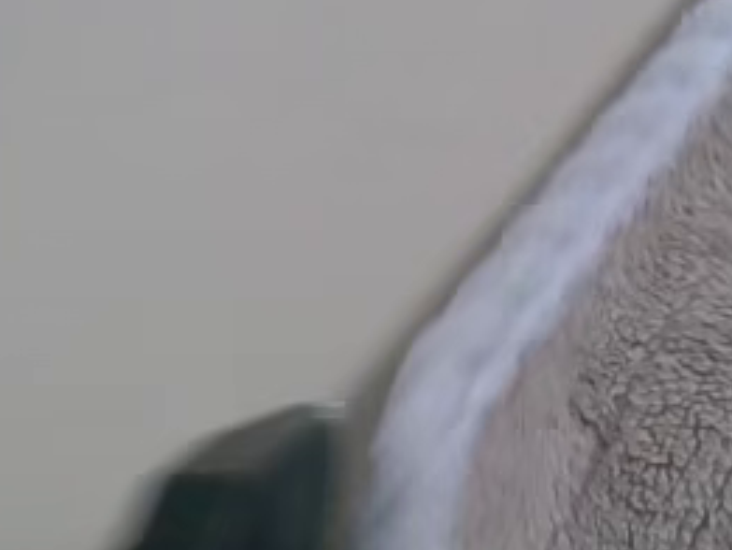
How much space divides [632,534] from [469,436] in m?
0.017

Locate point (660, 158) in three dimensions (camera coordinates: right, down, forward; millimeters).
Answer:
(32, -12, 117)

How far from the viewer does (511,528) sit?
0.314ft

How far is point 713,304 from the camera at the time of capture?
0.110m

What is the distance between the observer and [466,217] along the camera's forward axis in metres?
0.125

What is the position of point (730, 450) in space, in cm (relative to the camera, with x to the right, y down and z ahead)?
(3.4, 1.7, 10.1)

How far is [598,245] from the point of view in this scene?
0.111m

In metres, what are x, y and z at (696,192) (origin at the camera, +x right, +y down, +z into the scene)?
(0.036, -0.009, 0.118)

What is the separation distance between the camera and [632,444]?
0.101m

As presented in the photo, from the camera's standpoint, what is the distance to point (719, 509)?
9.7 centimetres

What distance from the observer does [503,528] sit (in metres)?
0.096

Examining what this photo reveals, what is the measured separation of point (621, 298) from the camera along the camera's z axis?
0.363 feet

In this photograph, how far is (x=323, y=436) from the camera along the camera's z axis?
3.35 inches
